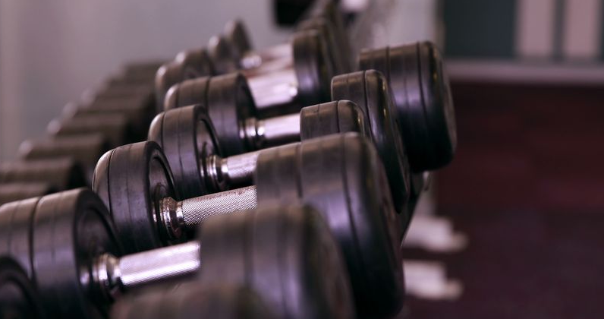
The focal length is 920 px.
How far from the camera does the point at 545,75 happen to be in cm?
743

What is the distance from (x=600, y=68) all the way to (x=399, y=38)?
4317 mm

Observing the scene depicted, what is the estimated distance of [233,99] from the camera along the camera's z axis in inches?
53.9

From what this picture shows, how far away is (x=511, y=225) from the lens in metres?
3.74

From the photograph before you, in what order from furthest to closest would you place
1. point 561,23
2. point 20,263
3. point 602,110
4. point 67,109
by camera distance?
point 561,23
point 602,110
point 67,109
point 20,263

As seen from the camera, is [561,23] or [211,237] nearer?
[211,237]

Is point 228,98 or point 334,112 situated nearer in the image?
point 334,112

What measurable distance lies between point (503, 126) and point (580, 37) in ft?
7.03

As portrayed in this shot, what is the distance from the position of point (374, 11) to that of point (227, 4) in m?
0.68

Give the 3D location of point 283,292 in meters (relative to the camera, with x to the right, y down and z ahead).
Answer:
(-0.01, 0.10, 0.68)

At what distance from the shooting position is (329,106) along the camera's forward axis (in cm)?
104

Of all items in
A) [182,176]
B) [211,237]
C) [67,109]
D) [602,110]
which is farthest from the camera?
[602,110]

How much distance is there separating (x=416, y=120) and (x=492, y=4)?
21.0 ft

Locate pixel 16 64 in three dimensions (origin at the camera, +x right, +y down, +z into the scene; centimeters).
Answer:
(-115, -39, 367)

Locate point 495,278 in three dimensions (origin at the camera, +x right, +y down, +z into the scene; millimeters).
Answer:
(648, 399, 3101)

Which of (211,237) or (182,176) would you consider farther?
(182,176)

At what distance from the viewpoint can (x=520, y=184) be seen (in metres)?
4.32

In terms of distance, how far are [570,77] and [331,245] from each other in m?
7.03

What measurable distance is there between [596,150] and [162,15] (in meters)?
2.57

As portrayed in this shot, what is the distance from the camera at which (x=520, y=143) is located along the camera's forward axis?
5163 millimetres

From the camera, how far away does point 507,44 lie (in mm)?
7551

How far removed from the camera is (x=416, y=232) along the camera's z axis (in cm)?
353

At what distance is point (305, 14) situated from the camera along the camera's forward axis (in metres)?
3.05
